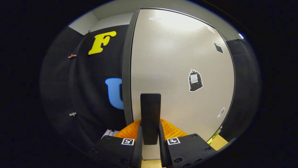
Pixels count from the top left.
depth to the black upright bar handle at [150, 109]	11 cm
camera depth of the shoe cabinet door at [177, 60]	14 cm
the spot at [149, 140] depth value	11 cm
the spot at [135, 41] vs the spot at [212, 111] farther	the spot at [212, 111]
